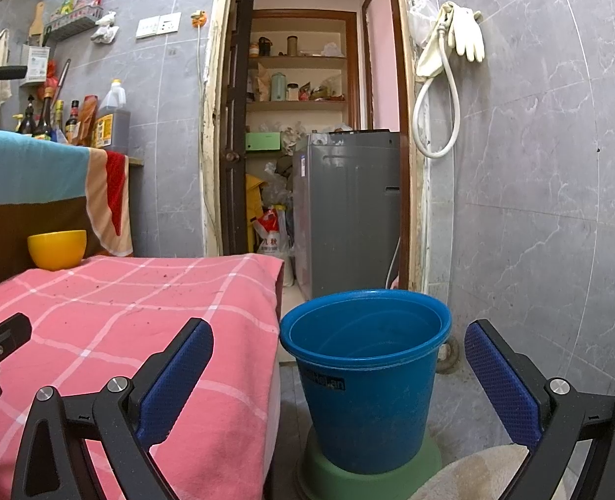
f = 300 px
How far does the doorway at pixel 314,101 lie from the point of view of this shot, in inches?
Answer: Approx. 81.1 inches
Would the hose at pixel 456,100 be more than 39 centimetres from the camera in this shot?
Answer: Yes
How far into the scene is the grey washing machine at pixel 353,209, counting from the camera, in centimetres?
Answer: Approx. 134.4 centimetres
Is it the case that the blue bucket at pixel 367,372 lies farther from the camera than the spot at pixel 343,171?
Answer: No
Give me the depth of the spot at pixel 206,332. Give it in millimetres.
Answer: Approx. 106 millimetres
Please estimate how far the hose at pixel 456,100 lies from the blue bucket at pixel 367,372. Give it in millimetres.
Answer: Approx. 842 millimetres
